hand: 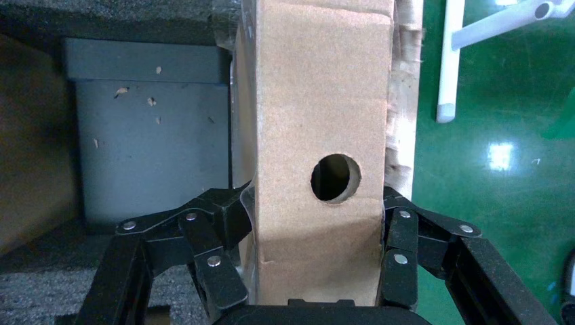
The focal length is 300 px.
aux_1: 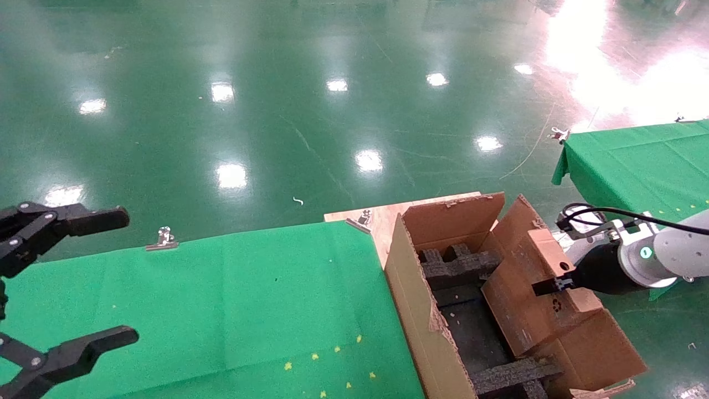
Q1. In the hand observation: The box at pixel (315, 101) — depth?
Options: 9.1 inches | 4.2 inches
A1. 4.2 inches

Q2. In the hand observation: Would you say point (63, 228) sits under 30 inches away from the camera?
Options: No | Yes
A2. Yes

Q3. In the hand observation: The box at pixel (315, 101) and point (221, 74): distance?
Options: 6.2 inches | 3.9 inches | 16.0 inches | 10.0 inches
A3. 10.0 inches

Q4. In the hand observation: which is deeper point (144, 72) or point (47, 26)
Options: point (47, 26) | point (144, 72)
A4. point (144, 72)

